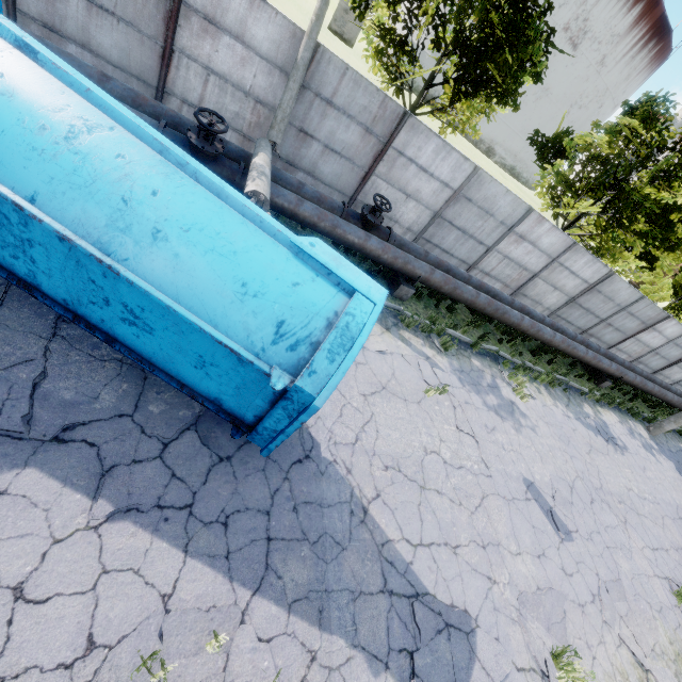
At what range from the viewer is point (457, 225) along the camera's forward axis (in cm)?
1230

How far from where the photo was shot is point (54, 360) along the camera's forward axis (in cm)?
433

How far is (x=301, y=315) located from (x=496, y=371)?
9496 mm

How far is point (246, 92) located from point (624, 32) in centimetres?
8370

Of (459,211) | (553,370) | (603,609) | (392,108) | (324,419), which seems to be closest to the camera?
(324,419)

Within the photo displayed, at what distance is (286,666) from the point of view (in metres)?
3.79

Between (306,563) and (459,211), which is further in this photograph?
(459,211)

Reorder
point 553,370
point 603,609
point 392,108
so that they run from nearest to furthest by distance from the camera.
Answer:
point 603,609
point 392,108
point 553,370

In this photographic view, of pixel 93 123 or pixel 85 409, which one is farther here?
pixel 85 409

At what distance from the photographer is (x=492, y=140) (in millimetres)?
68750

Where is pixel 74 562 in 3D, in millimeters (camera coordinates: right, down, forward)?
(-2659, 2202, 3396)

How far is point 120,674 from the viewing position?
10.2 ft

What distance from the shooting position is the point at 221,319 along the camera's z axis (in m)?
3.50

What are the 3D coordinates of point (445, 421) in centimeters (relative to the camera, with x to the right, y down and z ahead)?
(249, 191, 810)

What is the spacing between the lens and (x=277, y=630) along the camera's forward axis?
394cm

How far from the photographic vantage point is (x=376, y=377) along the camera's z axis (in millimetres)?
7703

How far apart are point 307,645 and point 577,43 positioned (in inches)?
3417

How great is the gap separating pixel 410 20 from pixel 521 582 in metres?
15.5

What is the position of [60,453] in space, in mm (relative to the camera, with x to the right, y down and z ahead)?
(-3175, 1271, 3855)

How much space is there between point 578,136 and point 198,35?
1309 cm

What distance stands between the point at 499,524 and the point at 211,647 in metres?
5.77

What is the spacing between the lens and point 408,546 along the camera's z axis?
5531mm

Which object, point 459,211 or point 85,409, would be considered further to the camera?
point 459,211
